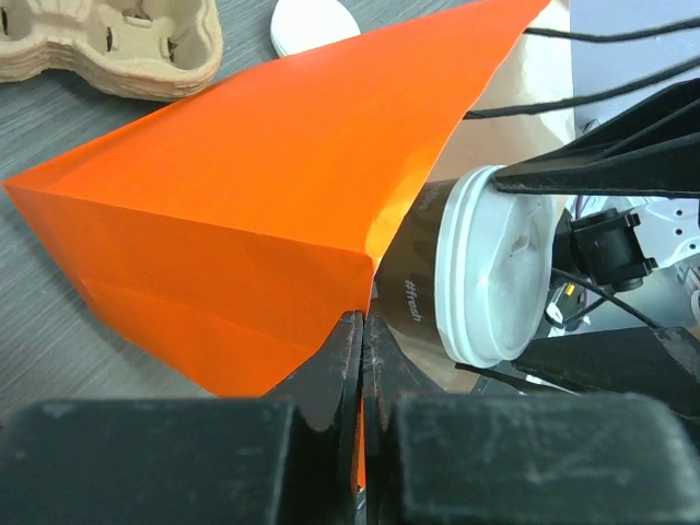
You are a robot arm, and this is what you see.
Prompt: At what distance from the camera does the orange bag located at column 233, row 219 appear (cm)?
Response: 17.4

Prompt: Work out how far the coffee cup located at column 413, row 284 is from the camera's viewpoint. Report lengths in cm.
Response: 18.1

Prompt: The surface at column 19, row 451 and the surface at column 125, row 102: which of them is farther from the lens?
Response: surface at column 125, row 102

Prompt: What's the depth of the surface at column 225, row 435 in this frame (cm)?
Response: 3.2

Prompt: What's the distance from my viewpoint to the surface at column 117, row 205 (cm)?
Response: 22.0

